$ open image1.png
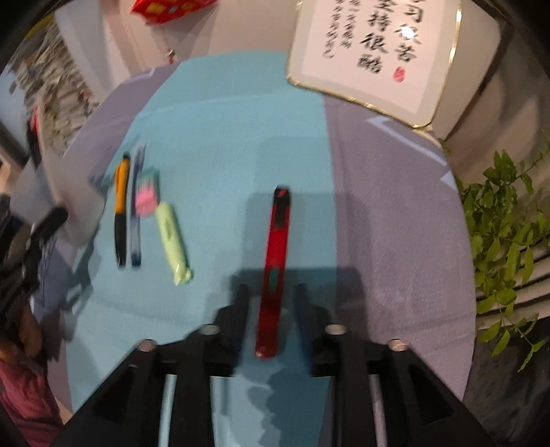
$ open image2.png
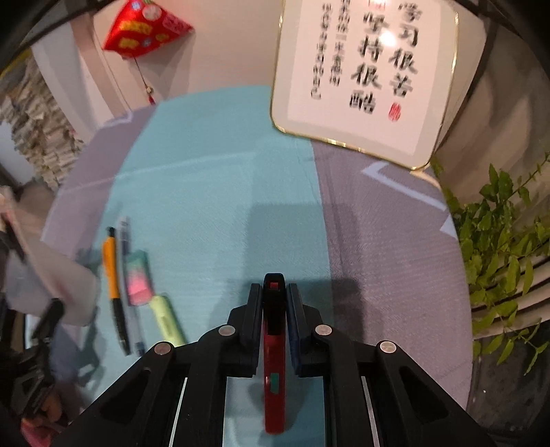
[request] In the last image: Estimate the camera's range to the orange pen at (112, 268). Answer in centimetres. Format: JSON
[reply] {"answer_cm": 16.1}
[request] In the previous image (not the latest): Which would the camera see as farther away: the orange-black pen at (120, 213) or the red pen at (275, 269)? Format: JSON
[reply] {"answer": "orange-black pen"}
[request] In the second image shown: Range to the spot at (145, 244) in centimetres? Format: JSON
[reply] {"answer_cm": 17.7}
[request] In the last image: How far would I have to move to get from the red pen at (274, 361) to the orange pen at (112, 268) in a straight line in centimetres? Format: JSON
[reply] {"answer_cm": 17.1}
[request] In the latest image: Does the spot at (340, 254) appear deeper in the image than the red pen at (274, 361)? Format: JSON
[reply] {"answer": true}
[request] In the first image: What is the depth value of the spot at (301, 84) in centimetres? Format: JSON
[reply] {"answer_cm": 21.6}
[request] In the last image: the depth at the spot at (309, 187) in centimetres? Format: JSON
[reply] {"answer_cm": 19.4}
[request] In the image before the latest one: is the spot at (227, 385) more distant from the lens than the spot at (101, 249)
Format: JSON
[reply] {"answer": false}
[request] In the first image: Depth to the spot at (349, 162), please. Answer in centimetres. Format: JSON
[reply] {"answer_cm": 17.5}
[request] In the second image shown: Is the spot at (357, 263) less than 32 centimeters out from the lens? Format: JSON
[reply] {"answer": true}
